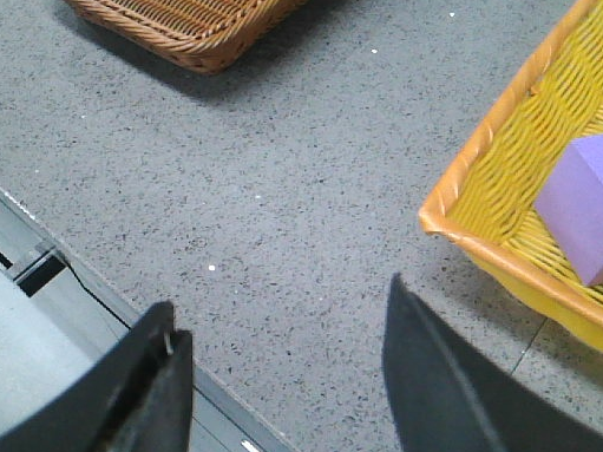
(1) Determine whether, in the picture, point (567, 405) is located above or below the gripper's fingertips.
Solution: below
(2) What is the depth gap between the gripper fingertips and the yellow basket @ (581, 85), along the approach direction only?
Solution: 31.5 centimetres
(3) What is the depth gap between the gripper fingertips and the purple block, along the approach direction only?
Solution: 18.7 centimetres
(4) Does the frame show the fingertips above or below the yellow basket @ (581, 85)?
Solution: below
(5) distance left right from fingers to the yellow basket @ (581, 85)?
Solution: right: 21.3 centimetres
